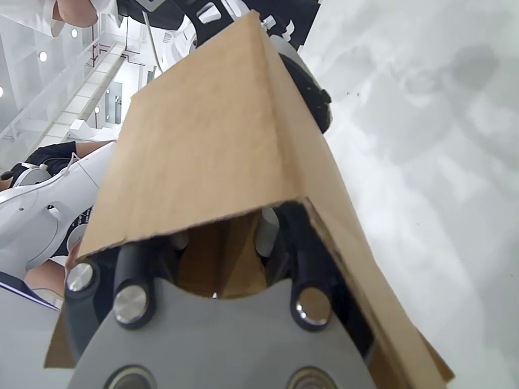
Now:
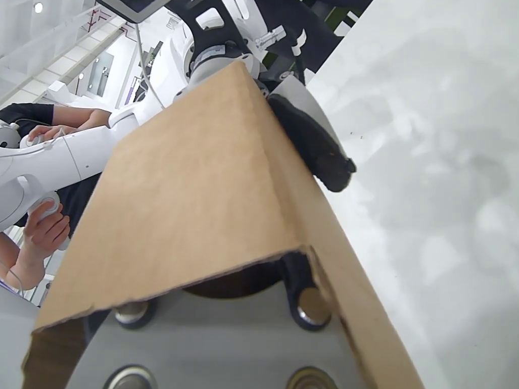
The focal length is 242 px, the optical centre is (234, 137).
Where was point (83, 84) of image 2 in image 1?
[100, 116]
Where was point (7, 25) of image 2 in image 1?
[19, 79]
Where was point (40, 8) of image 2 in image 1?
[44, 57]
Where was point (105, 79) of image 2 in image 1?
[119, 107]
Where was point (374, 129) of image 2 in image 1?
[363, 82]
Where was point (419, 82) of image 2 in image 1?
[394, 21]
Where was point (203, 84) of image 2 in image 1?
moved
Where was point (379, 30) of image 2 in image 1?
out of view
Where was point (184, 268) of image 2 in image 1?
moved
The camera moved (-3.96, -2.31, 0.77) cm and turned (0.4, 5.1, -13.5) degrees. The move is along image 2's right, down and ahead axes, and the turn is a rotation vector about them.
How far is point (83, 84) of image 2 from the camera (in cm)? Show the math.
In image 1: (100, 116)
Lens distortion: small
With the camera's turn undone = (100, 116) rotated by (-0.4, -5.1, 13.5) degrees = (80, 82)
Parallax in x = 80 − 83 = -3 px, too small to triangulate
Depth by eye ≈ 492.2 cm
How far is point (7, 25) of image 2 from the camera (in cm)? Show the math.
In image 1: (19, 79)
Lens distortion: too large to triangulate
Depth by eye ≈ 372.4 cm
